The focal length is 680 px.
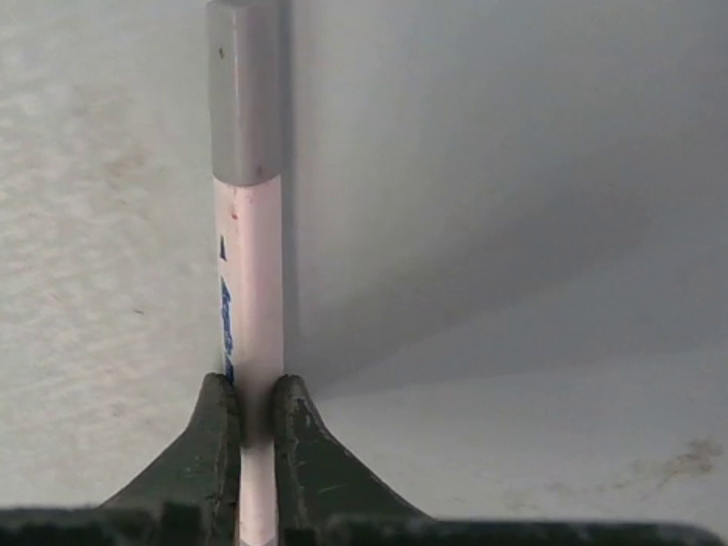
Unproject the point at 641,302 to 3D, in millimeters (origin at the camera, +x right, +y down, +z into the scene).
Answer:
(56, 6, 148)

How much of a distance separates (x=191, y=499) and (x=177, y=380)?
7.2 cm

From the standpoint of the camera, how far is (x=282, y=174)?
0.427ft

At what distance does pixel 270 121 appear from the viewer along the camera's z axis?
0.122m

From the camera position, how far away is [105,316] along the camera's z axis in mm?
139

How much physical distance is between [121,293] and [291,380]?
4.1cm

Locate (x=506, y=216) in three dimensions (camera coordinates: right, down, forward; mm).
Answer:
(27, -11, 137)

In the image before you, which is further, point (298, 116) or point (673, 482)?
point (673, 482)

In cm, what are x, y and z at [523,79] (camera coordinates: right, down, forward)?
(2.8, -3.4, 12.7)

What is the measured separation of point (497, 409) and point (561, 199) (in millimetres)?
49

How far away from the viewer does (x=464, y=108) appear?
5.05 inches

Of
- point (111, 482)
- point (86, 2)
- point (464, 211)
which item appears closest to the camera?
point (86, 2)

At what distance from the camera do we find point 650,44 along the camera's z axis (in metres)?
0.127

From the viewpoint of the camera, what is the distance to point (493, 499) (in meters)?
0.166

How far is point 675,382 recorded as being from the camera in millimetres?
156

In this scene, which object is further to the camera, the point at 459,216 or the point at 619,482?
the point at 619,482

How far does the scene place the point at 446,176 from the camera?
0.436 ft

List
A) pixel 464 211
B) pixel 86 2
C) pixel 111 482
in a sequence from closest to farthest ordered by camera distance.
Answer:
1. pixel 86 2
2. pixel 464 211
3. pixel 111 482

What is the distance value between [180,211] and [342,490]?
7.1 centimetres

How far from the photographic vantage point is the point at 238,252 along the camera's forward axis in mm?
129

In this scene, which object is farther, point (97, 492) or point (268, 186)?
point (97, 492)

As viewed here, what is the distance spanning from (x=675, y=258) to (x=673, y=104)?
0.031 meters

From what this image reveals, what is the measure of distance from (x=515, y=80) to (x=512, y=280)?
0.129 ft
